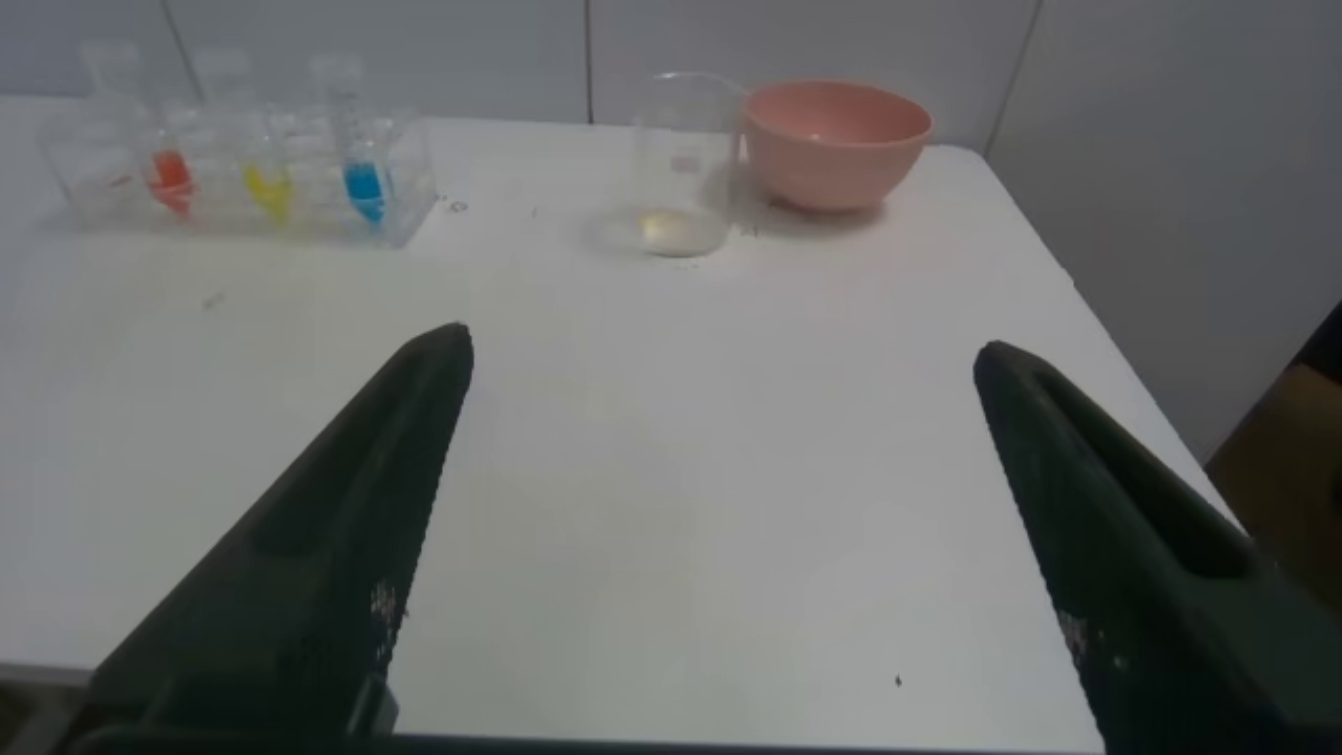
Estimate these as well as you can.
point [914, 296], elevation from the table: 0 mm
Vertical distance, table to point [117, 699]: 199 mm
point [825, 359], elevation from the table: 0 mm
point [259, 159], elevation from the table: 54 mm
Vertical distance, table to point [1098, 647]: 181 mm
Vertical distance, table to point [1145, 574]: 195 mm
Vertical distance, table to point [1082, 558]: 187 mm
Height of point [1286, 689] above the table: 199 mm
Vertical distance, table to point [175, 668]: 199 mm
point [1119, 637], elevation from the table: 186 mm
